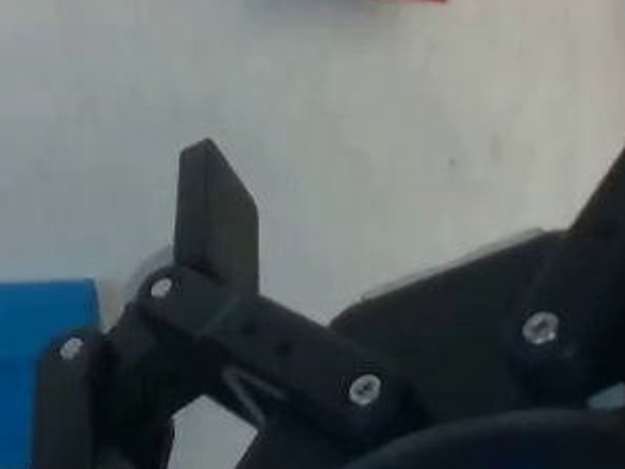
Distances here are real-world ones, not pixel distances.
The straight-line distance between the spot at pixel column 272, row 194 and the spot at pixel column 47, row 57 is 91 mm.
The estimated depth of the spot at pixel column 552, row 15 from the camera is 424 mm.
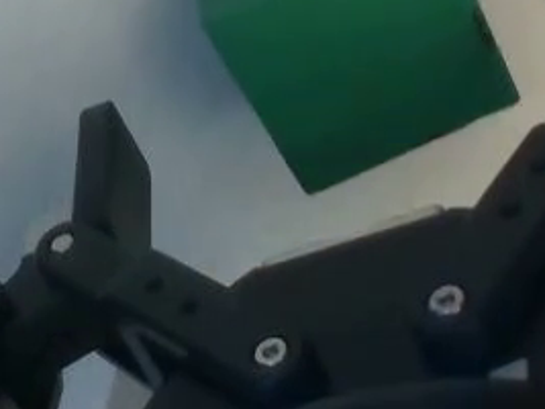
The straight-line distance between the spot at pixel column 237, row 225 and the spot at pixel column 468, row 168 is 62 mm.
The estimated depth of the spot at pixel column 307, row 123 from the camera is 252 mm.
